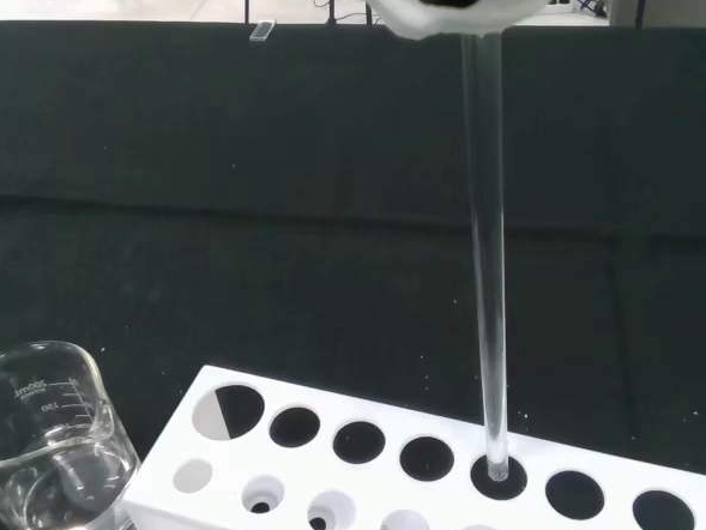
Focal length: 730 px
From this vantage point, how far off is the spot at pixel (104, 72)?
Answer: approximately 76.1 cm
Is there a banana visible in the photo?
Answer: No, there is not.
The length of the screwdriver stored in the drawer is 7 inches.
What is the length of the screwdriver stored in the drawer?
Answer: The screwdriver is 7 inches long.
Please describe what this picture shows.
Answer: A gripper holds a clear glass rod or tube above a white rack with round holes, beside a glass beaker on a black cloth.
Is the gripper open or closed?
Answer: Closed on a clear rod.
Check whether the distance from the camera to the spot at pixel (595, 49) exceeds 100 cm. Yes or no?
Answer: no
Kindly provide the distance between the white test tube rack at pixel (459, 489) and the spot at pixel (545, 390).
Answer: approximately 16.3 cm
